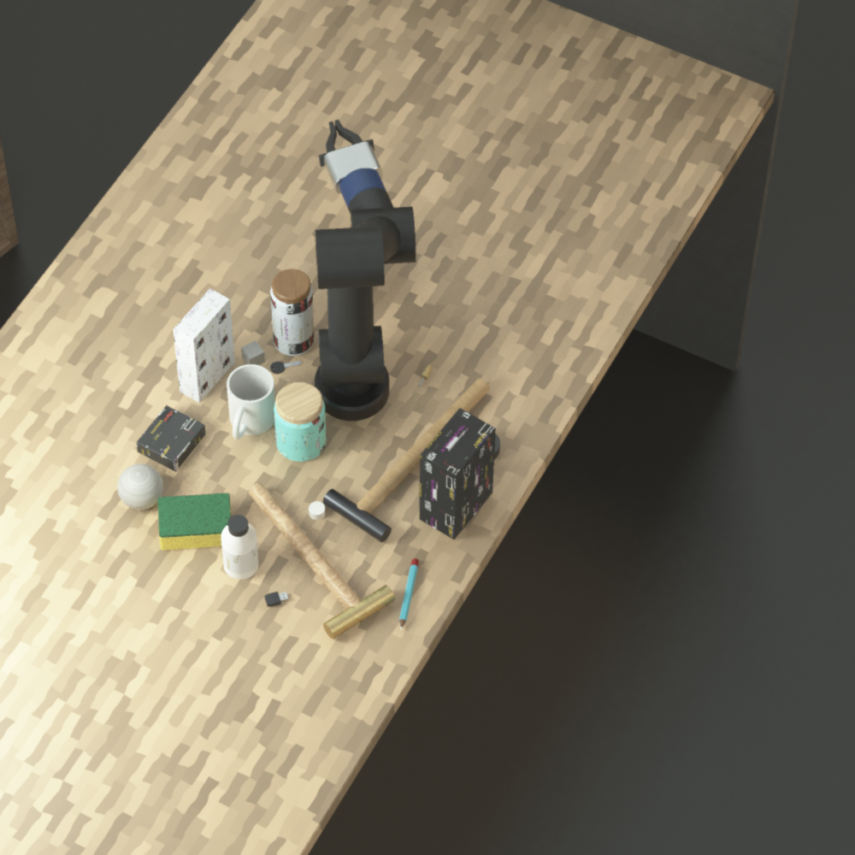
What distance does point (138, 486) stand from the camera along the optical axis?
13.941 ft

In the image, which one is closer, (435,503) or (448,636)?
(435,503)

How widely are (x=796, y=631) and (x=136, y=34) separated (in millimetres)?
1883

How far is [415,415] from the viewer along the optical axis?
4.403m

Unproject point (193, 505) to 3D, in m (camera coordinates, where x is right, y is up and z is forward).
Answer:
(-0.345, -0.115, 4.256)

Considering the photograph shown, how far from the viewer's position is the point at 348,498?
4291mm

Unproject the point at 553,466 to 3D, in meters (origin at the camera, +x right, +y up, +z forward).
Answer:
(0.231, -0.071, 5.301)

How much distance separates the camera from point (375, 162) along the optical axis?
14.693 feet

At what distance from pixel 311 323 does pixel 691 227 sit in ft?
2.145

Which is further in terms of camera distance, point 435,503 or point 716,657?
point 716,657

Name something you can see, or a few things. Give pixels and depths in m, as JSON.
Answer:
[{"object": "ball", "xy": [140, 486], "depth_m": 4.250}]

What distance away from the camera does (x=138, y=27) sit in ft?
19.404

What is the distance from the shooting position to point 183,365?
171.48 inches

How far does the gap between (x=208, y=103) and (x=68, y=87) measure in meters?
1.131

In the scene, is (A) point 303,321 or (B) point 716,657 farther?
(B) point 716,657

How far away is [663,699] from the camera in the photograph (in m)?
5.023

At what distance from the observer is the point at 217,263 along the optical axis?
14.986ft

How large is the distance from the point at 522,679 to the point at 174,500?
100.6 cm
